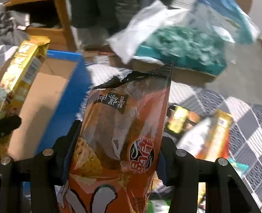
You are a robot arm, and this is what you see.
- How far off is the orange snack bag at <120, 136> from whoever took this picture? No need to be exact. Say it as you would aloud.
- nine centimetres
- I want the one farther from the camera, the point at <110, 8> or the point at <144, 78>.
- the point at <110, 8>
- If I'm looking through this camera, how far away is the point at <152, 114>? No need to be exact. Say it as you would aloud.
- ten centimetres
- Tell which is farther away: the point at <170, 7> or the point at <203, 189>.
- the point at <170, 7>
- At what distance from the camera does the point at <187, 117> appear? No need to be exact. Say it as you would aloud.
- thirty-four centimetres
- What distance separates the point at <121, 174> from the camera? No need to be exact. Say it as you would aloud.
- eight centimetres
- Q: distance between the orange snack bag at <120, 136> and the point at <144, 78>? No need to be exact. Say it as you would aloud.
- four centimetres
